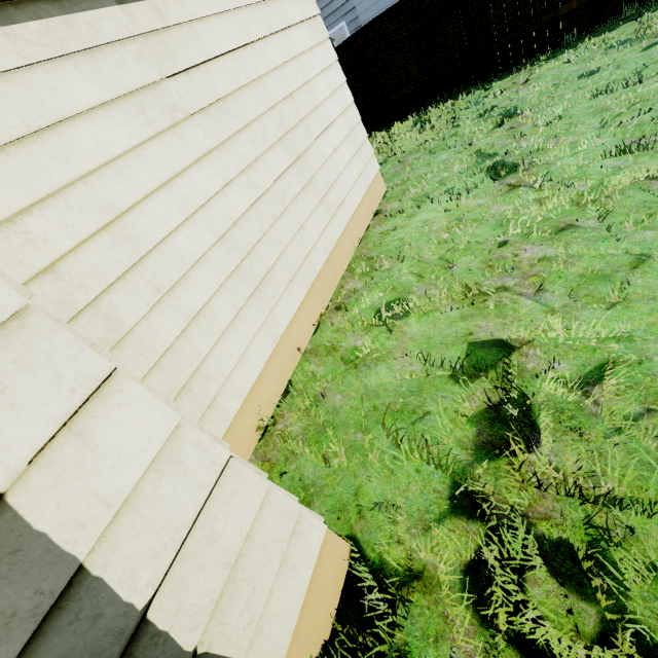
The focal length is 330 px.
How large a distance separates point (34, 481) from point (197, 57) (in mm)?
3045

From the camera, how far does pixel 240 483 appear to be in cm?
122

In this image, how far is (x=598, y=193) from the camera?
9.59ft

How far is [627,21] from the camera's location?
18.6 ft

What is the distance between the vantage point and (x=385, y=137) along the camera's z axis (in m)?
7.78

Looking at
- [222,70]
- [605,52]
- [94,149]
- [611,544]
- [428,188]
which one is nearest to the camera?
[611,544]

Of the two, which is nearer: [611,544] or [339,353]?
[611,544]

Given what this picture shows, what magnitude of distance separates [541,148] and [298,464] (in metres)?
4.50

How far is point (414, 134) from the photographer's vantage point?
21.1ft

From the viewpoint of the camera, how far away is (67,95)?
1.81 meters

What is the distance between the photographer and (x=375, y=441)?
6.68 ft

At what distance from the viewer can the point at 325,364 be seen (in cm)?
304

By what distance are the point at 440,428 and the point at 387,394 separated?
0.49 metres

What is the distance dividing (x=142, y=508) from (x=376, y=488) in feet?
4.65

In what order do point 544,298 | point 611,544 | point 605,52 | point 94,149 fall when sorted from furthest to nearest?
point 605,52, point 544,298, point 94,149, point 611,544

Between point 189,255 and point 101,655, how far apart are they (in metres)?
2.07

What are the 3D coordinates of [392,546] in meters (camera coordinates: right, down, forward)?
(0.34, 1.15, 1.74)

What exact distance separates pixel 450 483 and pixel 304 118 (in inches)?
150

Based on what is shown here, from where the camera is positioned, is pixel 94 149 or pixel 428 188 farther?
pixel 428 188

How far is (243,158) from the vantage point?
2842 mm

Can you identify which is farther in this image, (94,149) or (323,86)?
(323,86)

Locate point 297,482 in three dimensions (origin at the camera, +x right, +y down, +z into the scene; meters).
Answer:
(-0.22, 1.07, 2.29)

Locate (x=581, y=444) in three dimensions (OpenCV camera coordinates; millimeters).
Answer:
(1278, 586, 1666)
